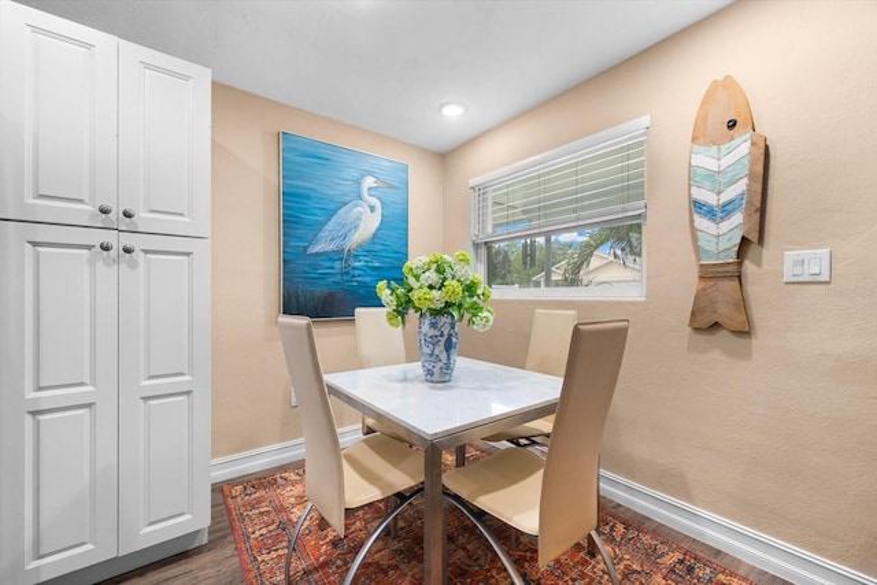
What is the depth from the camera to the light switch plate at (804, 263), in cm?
141.5
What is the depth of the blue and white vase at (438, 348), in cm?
165.8
